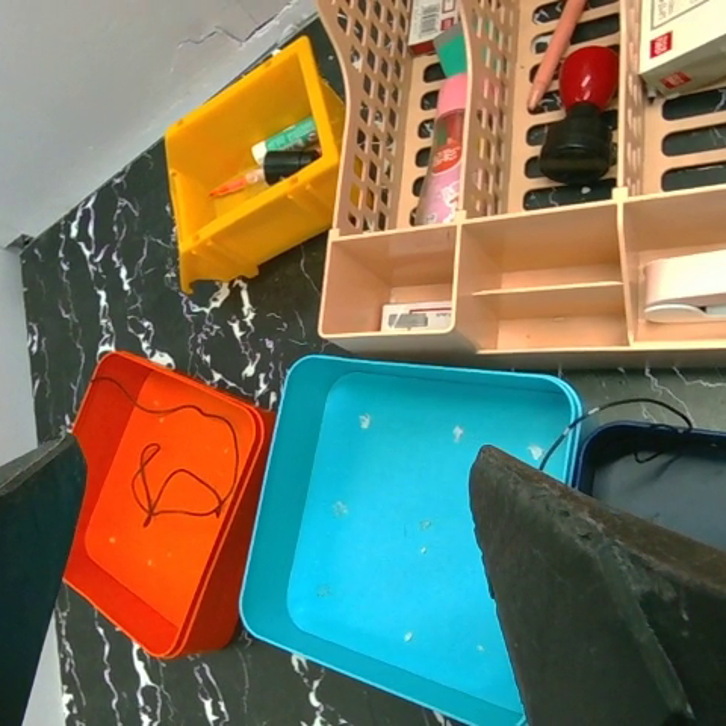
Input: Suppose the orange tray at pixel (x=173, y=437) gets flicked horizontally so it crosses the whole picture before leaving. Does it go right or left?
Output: right
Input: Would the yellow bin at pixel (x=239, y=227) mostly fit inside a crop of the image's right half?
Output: no
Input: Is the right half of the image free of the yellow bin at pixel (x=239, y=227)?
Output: yes
